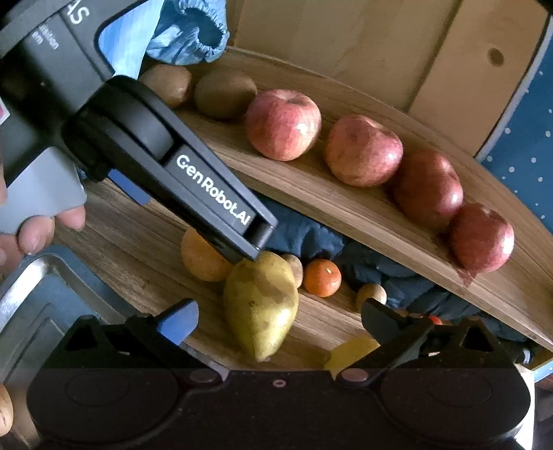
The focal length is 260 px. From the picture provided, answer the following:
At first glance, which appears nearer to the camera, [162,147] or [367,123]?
[162,147]

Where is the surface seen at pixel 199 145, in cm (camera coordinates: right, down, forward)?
(-2.6, -3.0, 7.6)

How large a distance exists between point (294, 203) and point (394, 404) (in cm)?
16.8

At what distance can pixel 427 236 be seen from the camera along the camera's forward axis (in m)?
0.21

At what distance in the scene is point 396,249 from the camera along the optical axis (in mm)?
189

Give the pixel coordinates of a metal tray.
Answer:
(21, 294)

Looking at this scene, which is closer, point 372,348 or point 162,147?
point 162,147

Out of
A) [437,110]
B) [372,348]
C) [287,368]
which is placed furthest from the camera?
[437,110]

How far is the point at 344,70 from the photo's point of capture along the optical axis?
0.727ft

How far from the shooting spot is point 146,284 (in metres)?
0.18

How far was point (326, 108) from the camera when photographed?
0.762 feet

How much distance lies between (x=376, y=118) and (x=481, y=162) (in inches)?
5.32

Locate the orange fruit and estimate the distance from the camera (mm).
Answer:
[202, 258], 180 mm

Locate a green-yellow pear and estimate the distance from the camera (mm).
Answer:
(263, 301), 153 mm

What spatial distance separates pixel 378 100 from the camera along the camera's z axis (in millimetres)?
210

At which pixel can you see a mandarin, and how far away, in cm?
(322,278), 21.0 cm

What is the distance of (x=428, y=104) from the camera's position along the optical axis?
7.98 inches

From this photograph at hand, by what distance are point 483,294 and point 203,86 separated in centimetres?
33.6

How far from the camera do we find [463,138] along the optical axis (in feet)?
0.67

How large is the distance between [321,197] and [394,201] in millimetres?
78

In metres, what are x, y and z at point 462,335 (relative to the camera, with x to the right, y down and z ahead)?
(0.062, 0.033, 0.067)
